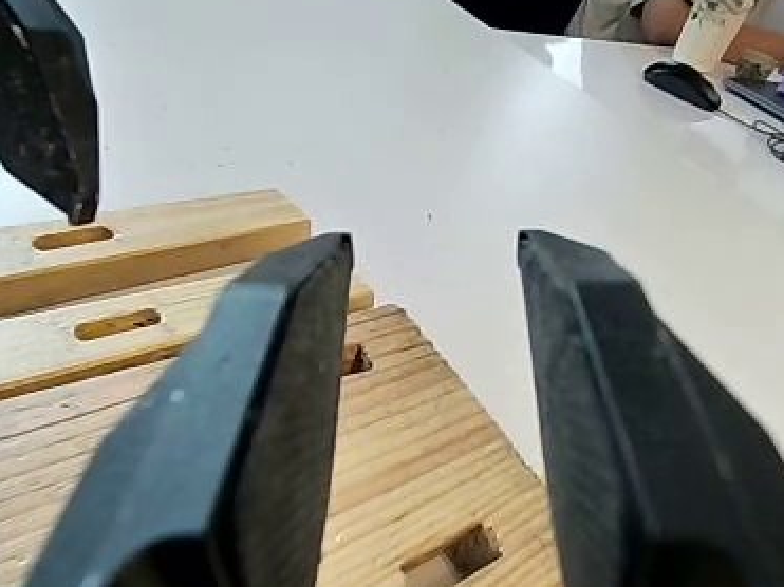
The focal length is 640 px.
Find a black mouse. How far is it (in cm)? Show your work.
Location: (675, 79)
Endpoints: (651, 65), (721, 100)
Size in pixels = √((721 − 651)² + (100 − 65)²) = 78 px
True size ≈ 8.1 cm
Depth = focal length × true size / size in pixels = 640 × 8.1 / 78 = 66.5 cm
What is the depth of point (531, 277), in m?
0.088
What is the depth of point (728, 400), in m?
0.063
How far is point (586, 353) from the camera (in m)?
0.066
